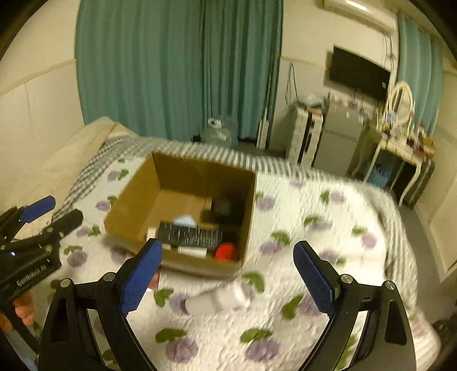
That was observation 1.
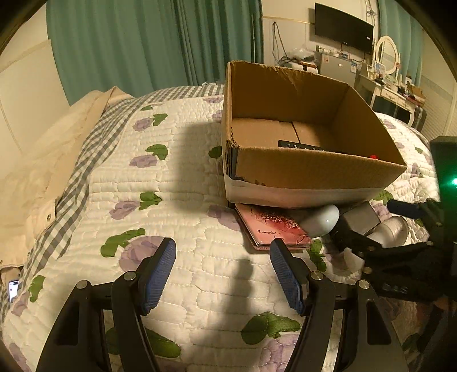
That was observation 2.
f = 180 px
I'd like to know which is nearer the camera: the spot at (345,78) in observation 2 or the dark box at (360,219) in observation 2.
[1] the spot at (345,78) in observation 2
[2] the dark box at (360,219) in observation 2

2

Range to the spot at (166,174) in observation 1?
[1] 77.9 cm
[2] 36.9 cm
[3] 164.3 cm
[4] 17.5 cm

2

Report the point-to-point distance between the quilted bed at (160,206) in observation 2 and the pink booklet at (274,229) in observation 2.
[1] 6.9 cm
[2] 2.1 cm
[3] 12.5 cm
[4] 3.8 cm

3

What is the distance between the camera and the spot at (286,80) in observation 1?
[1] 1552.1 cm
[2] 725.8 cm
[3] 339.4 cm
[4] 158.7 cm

4

